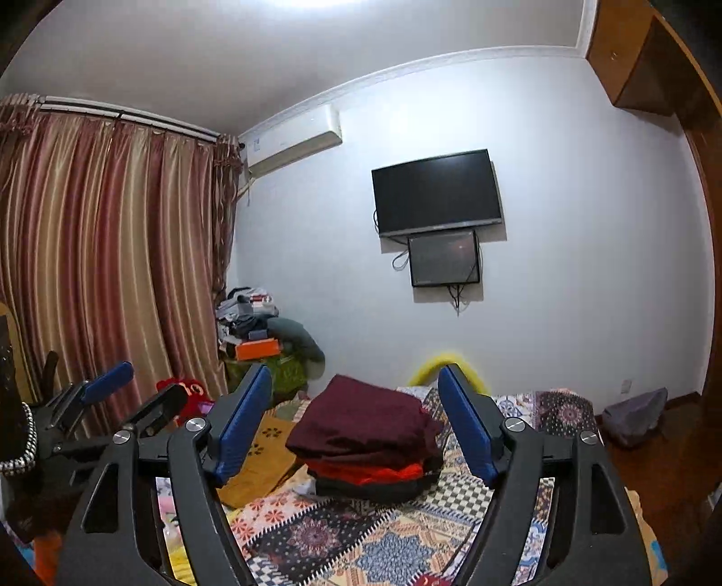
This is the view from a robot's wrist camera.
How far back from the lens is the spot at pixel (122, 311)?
The camera is separated from the spot at pixel (122, 311) by 121 cm.
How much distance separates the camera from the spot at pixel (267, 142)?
The camera is separated from the spot at pixel (267, 142) by 184 cm.
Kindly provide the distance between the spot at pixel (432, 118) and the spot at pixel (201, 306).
Between the spot at pixel (432, 118) and the spot at pixel (201, 306), the distance is 194 cm.
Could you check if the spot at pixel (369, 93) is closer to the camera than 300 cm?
yes
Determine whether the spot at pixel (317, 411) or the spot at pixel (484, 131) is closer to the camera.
Of the spot at pixel (484, 131) and the spot at pixel (317, 411), the one nearer the lens is the spot at pixel (317, 411).
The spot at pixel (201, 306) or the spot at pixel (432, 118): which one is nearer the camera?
Of the two, the spot at pixel (201, 306) and the spot at pixel (432, 118), the one nearest the camera is the spot at pixel (432, 118).
